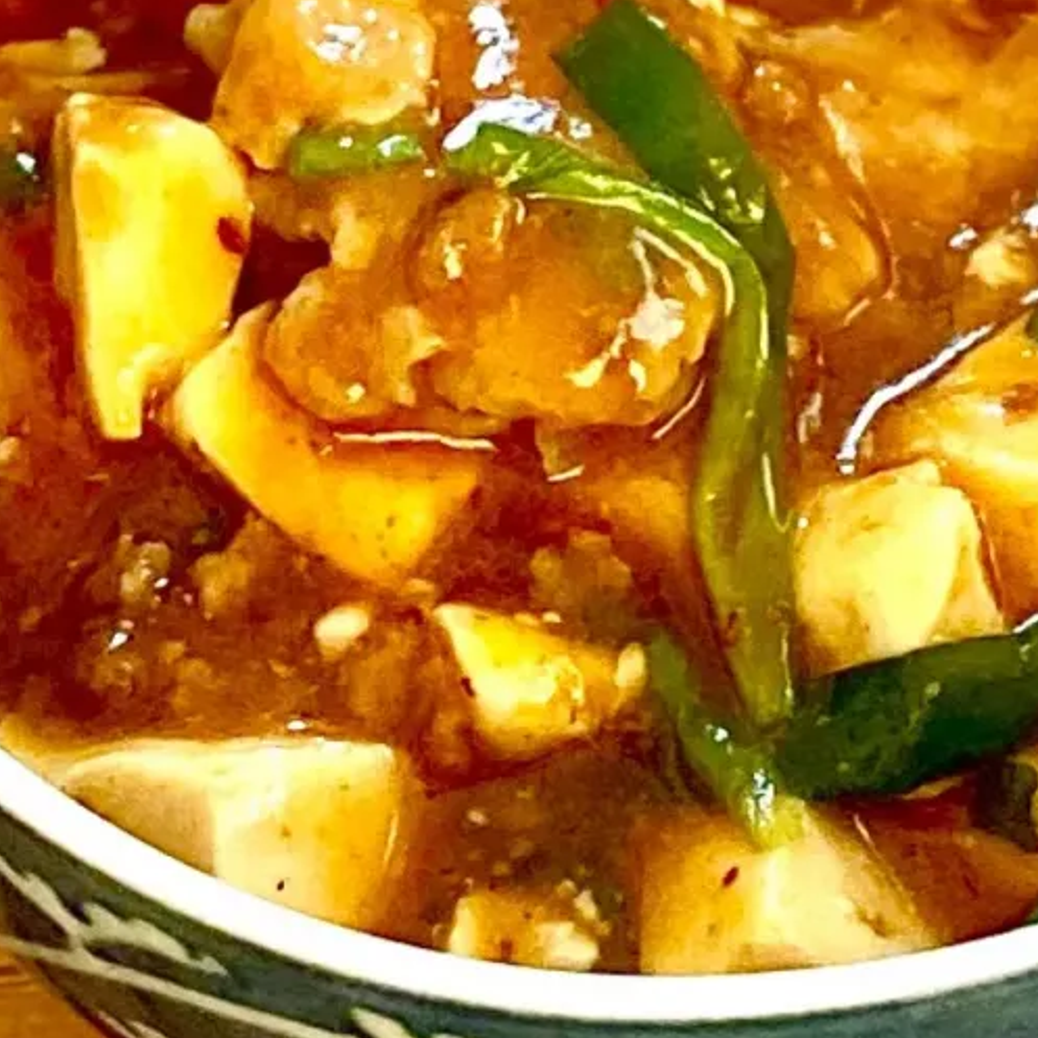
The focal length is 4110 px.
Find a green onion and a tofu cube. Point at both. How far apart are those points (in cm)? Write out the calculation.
Green onion: at (750, 211), depth ≈ 26.0 cm
Tofu cube: at (255, 813), depth ≈ 23.8 cm
Offset in the image plane ≈ 4.7 cm
Depth offset = 26.0 - 23.8 = 2.2 cm
Total distance = √(offset in the image plane² + depth offset²) = √(4.7² + 2.2²) = 5.2 cm
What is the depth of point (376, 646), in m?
0.25
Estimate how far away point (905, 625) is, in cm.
24.7
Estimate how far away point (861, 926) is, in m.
0.24
